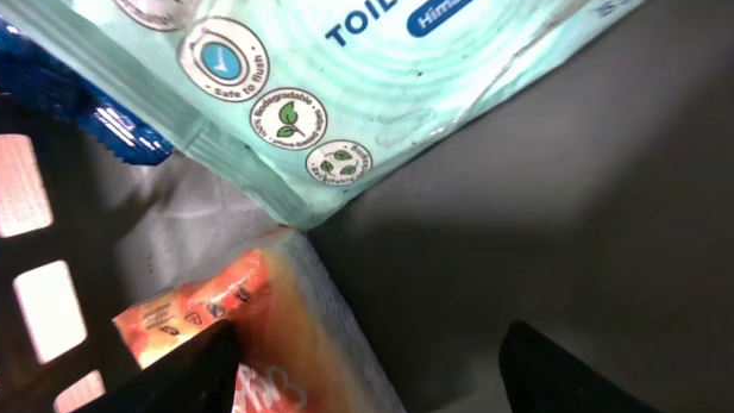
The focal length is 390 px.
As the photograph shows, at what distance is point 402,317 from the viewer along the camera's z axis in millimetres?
115

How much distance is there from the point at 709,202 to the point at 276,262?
0.108 metres

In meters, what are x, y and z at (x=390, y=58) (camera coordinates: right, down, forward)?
(0.004, -0.026, 0.067)

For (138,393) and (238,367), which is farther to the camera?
(238,367)

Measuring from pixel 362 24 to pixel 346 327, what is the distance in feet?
0.255

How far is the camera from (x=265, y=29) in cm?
6.2

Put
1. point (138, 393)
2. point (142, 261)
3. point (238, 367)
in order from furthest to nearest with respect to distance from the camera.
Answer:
point (142, 261) → point (238, 367) → point (138, 393)

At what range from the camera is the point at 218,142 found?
0.082 metres

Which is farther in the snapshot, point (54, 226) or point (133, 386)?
point (54, 226)

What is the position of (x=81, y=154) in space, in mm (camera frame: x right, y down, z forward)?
(-83, -15, 111)

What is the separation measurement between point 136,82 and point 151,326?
0.195ft

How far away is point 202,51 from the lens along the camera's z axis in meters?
0.063

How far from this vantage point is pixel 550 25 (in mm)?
67

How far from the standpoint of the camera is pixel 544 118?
0.320ft

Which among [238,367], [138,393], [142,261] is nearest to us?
[138,393]

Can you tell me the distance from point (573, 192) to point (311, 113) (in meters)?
0.072

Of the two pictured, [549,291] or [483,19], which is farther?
[549,291]

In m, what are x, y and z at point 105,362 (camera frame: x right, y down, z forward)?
(-0.080, 0.047, 0.116)

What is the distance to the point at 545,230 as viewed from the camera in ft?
0.340

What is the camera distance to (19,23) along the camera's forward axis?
61mm

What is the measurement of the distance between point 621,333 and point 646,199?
3.8cm

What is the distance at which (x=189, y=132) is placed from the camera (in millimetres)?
78

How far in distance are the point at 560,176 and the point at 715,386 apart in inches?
2.87
